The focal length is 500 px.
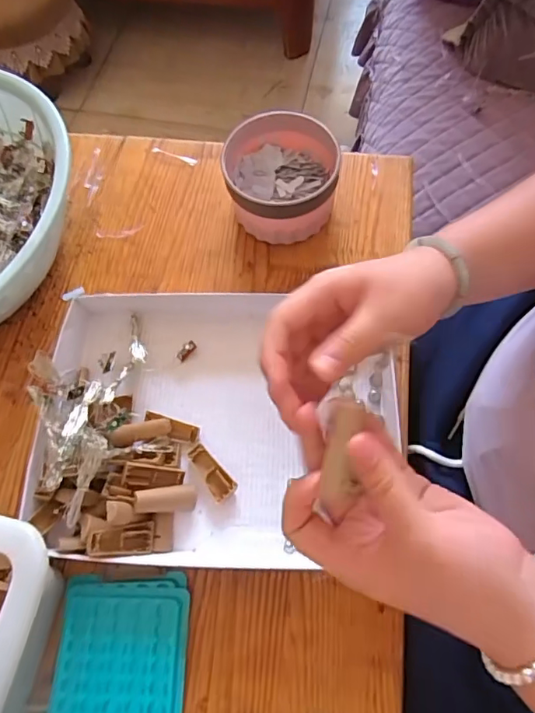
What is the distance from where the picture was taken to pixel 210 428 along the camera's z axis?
18.27 inches

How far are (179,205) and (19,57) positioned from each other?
1.021m

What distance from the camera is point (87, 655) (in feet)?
1.362

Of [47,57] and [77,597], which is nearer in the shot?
[77,597]

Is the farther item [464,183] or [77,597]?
[464,183]

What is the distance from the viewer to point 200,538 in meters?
0.441

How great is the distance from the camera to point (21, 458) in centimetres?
47.3

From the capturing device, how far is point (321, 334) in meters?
0.319

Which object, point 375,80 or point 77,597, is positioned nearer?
point 77,597

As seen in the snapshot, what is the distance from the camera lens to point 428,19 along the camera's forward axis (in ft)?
2.344

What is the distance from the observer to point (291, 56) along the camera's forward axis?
125.0 centimetres

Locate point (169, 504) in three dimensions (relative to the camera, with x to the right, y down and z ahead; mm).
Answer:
(-79, 110, 434)

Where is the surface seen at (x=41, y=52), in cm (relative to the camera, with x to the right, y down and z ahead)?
(-58.2, -78.9, 115.3)

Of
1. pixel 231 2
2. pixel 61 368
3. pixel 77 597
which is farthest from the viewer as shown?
pixel 231 2

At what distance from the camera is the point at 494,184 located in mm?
603

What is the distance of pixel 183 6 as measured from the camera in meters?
1.153

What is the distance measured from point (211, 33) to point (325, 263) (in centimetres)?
106.9

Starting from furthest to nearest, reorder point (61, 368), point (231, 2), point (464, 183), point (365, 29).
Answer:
point (231, 2)
point (365, 29)
point (464, 183)
point (61, 368)

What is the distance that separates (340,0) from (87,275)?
139.3 centimetres

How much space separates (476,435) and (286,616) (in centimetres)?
20.4

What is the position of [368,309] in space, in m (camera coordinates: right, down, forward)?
(0.058, -0.031, 0.287)

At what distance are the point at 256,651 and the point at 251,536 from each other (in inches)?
2.95

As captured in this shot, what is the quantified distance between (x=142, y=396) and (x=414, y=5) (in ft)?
2.509
